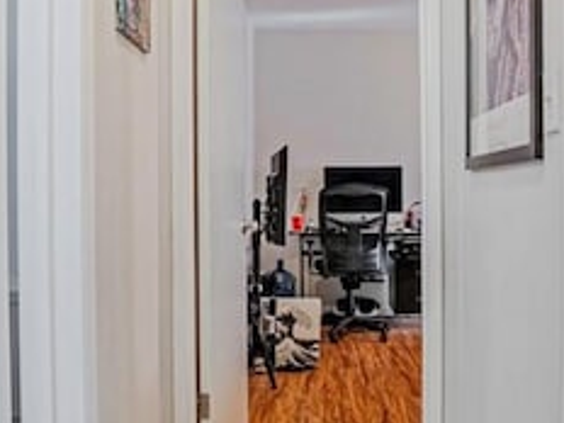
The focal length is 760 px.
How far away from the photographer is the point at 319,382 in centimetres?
417

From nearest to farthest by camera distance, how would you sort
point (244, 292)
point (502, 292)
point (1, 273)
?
point (1, 273) → point (502, 292) → point (244, 292)

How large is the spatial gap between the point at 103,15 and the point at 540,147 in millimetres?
963

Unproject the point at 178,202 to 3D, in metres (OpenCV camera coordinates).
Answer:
(-0.32, -0.03, 2.37)

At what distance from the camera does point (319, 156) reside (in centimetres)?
651

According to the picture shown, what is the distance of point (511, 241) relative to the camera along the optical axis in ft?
5.70

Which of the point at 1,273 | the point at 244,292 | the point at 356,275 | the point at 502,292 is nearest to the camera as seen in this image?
the point at 1,273

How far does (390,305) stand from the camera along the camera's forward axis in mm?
6411

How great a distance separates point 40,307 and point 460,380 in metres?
1.31

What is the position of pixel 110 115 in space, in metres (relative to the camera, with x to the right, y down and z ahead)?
(-0.39, -0.22, 1.74)

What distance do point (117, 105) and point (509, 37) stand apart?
0.93 meters

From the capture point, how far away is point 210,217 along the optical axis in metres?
2.49

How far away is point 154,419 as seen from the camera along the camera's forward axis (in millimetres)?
2194

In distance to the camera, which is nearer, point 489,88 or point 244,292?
point 489,88

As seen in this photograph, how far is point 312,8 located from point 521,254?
434 cm

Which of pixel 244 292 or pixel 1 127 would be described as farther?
pixel 244 292

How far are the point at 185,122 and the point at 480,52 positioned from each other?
0.93m

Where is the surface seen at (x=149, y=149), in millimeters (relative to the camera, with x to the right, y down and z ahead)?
(-376, -178, 2185)

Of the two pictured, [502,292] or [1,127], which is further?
[502,292]

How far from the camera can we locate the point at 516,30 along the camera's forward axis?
65.6 inches

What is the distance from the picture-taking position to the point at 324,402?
3.74 metres

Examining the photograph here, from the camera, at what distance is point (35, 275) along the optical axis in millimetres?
1551

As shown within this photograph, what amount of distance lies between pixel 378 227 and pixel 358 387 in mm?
1856
